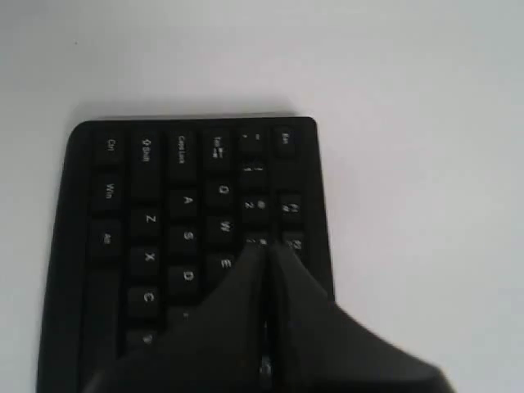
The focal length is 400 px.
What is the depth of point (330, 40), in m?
0.263
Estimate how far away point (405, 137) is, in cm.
24.9
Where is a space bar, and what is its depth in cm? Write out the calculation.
Pixel: (99, 350)
Endpoints: (83, 328), (116, 329)
Size in pixels = √((116 - 83)² + (329 - 328)²) = 33 px
Actual size ≈ 1.6 cm
Distance = focal length · actual size / size in pixels = 400 · 1.6 / 33 = 19.4 cm
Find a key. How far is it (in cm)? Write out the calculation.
Pixel: (142, 298)
Endpoints: (127, 302), (159, 302)
Size in pixels = 159 - 127 = 32 px
Actual size ≈ 1.5 cm
Distance = focal length · actual size / size in pixels = 400 · 1.5 / 32 = 18.8 cm
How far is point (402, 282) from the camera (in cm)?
22.7
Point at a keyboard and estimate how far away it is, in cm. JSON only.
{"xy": [164, 198], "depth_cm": 21.2}
